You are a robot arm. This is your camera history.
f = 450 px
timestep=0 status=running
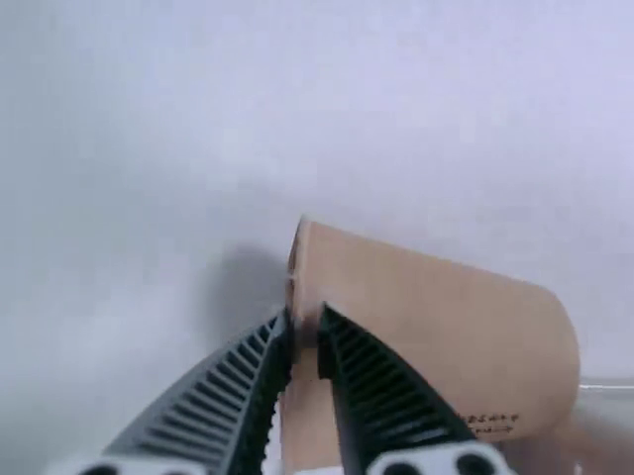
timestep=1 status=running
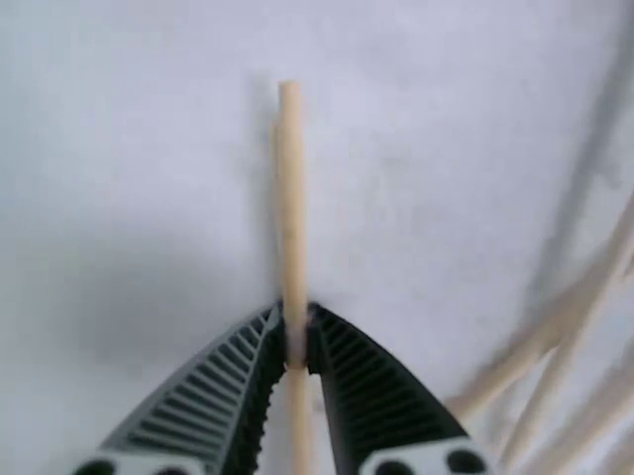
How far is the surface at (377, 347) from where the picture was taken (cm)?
around 11.0cm

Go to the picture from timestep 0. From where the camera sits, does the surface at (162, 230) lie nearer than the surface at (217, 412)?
no

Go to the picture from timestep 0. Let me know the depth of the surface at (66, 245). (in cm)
around 16.8cm

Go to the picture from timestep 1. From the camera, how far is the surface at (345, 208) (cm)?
around 12.8cm

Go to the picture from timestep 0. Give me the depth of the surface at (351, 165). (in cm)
around 17.8cm

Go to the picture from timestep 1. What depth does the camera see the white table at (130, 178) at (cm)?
around 12.4cm

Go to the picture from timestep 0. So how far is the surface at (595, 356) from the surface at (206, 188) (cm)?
around 17.1cm

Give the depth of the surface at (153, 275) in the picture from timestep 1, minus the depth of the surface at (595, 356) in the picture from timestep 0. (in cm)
-4.8cm

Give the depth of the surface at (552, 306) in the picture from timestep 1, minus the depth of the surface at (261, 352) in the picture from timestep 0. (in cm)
3.2cm

